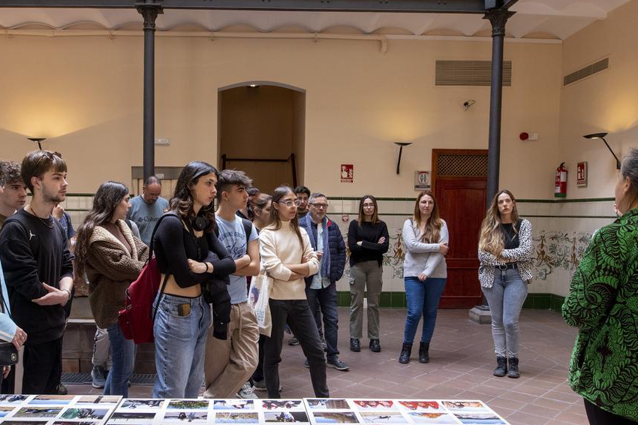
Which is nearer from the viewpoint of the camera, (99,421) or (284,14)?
(99,421)

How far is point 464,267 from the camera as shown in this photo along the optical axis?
10313 mm

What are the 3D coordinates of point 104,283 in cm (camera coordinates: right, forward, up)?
(-140, 412, -47)

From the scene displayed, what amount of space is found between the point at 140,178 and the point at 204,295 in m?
7.42

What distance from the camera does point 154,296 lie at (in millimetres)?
3446

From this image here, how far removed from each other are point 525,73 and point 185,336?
872cm

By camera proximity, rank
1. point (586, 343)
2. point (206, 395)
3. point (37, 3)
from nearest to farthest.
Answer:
point (586, 343) < point (206, 395) < point (37, 3)

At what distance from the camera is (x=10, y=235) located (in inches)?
126

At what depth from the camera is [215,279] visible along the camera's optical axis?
344cm

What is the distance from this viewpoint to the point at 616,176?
27.4 ft

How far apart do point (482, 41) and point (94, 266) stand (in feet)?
26.9

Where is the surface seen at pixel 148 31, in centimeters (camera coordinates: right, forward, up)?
(-243, 901, 258)

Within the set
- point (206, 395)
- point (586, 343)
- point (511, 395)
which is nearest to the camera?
point (586, 343)

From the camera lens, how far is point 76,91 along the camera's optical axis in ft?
34.2

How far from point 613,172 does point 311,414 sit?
751 centimetres

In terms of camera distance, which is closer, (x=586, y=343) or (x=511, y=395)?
(x=586, y=343)

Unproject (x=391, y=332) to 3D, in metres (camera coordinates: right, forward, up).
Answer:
(0.96, 8.16, -1.58)

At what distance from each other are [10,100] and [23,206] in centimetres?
791

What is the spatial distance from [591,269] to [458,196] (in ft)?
27.4

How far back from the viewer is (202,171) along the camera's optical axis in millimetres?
3353

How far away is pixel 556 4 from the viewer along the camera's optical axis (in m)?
8.78

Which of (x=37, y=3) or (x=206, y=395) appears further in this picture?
(x=37, y=3)

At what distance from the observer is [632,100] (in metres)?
8.25
